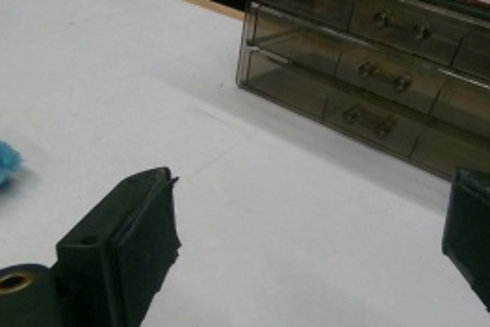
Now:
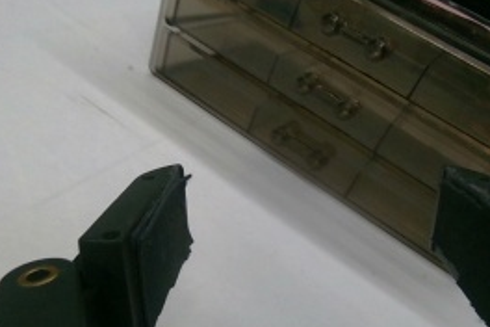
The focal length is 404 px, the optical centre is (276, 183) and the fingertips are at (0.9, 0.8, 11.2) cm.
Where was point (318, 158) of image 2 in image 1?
[383, 128]
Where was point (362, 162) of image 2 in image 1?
[420, 128]
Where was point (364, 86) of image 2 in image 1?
[413, 63]
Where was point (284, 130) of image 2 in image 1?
[353, 111]
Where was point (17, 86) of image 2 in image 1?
[150, 106]
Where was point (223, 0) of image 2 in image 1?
[291, 19]
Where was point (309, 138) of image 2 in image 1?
[372, 115]
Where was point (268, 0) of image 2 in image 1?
[327, 12]
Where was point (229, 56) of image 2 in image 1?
[301, 62]
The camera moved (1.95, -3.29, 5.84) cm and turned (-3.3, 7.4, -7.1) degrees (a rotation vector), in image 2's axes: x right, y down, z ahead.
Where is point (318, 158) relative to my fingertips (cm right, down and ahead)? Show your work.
Same point in image 1: (383, 128)
Lens distortion: small
Corrected for the turn = (383, 128) rotated by (3.3, -7.4, 7.1) degrees = (337, 116)
Parallax in y = 116 - 158 = -42 px
Pixels from centre = 116 - 183 = -67 px
Depth = (focal length · move down - pixels from centre · move ahead) / parallax = (404 · (-3.29) - (-67) · 5.84) / (-42) = (-1329.16 - (-391.28)) / (-42) = -937.88 / (-42) = 22.3 cm
Right of the camera = (x - centre x) · depth / focal length = (318 - 276) · 22.3 / 404 = 2.3 cm
Down from the camera = (y - centre y) · depth / focal length = (158 - 183) · 22.3 / 404 = -1.4 cm
From the fingertips = (right, down, depth) - fingertips = (2.3, -1.4, 22.3) - (0.9, 0.8, 11.2) = (1.4, -2.2, 11.1) cm
Would the fingertips close on that exact spot? no
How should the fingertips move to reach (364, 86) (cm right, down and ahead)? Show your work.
Same point in image 1: (413, 63)
Lens distortion: small
Corrected for the turn = (413, 63) rotated by (3.3, -7.4, 7.1) degrees = (374, 57)
Parallax in y = 57 - 86 = -29 px
Pixels from centre = 57 - 183 = -126 px
Depth = (focal length · move down - pixels from centre · move ahead) / parallax = (404 · (-3.29) - (-126) · 5.84) / (-29) = (-1329.16 - (-735.84)) / (-29) = -593.32 / (-29) = 20.5 cm
Right of the camera = (x - centre x) · depth / focal length = (364 - 276) · 20.5 / 404 = 4.5 cm
Down from the camera = (y - centre y) · depth / focal length = (86 - 183) · 20.5 / 404 = -4.9 cm
From the fingertips = (right, down, depth) - fingertips = (4.5, -4.9, 20.5) - (0.9, 0.8, 11.2) = (3.6, -5.7, 9.3) cm
Would the fingertips close on that exact spot? no
